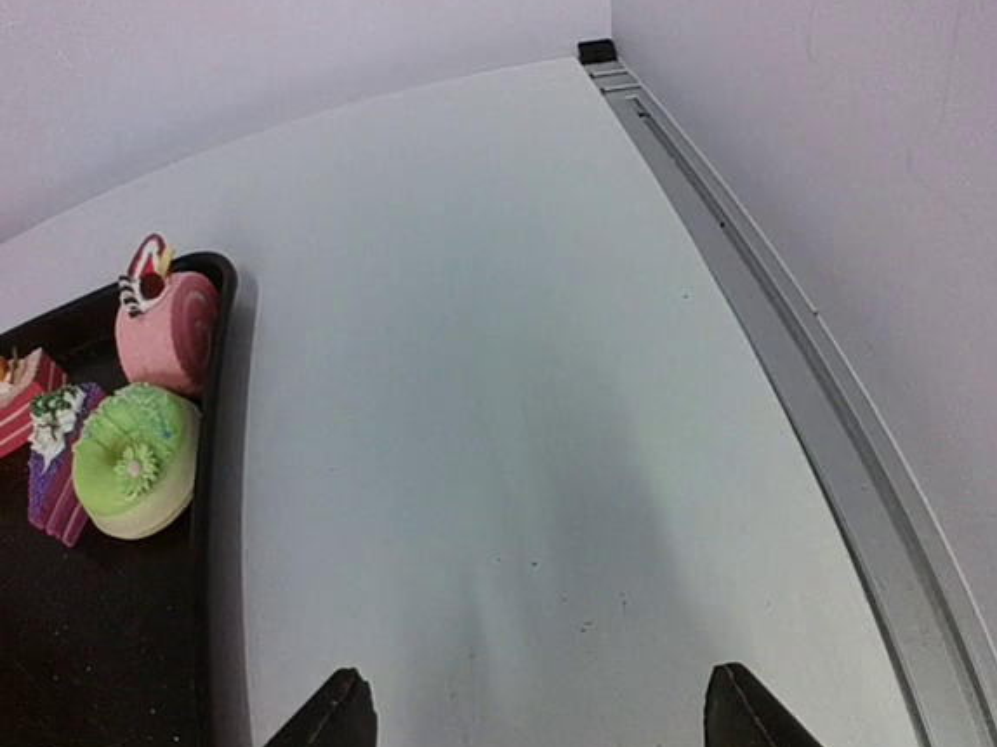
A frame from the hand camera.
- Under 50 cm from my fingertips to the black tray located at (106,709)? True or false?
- True
